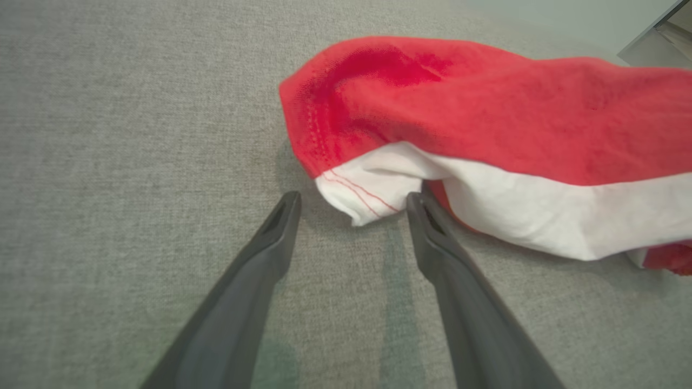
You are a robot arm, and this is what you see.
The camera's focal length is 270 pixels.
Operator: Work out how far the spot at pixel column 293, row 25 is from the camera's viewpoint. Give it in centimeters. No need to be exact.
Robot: 18cm
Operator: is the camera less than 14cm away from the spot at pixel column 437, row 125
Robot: yes
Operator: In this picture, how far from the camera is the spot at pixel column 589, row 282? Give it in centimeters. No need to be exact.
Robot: 14cm
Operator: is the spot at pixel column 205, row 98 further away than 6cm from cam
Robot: yes
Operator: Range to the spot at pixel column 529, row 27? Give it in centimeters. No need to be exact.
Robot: 33cm
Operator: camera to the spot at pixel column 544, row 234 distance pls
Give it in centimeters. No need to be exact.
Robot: 11cm
